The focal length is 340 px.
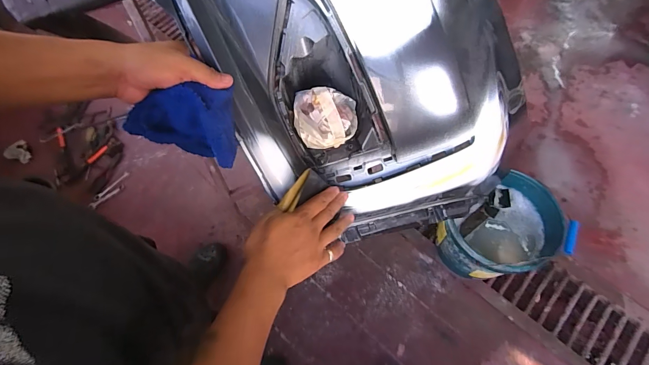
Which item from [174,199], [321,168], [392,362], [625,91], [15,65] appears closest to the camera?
[15,65]

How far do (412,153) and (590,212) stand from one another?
1.208 meters

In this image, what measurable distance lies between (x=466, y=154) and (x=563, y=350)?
1.027 m

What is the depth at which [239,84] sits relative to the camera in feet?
1.469

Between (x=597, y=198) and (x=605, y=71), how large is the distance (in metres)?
0.793

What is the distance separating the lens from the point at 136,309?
36.7cm

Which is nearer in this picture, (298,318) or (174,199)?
(298,318)

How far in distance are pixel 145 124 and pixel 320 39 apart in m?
0.255

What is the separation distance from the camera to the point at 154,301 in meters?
0.423

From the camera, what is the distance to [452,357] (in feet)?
3.817

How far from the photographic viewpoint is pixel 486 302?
119.3 cm

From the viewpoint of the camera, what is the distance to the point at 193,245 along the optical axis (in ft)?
4.356

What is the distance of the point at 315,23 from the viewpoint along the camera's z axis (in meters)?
0.463

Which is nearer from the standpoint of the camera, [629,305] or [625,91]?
[629,305]

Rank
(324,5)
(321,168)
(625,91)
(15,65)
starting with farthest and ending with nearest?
(625,91) > (321,168) > (324,5) > (15,65)

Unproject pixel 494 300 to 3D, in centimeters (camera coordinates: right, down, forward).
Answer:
(59.9, 41.4, 119.6)

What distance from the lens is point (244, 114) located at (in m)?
0.458

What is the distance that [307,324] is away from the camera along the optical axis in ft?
3.962

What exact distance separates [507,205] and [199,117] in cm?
101.5

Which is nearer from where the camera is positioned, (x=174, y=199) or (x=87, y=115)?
(x=174, y=199)

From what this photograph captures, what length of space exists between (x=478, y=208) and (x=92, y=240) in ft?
3.438

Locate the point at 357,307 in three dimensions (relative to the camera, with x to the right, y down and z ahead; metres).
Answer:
(0.116, 0.437, 1.185)

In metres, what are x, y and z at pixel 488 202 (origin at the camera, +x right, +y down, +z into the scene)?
(0.533, 0.063, 1.107)
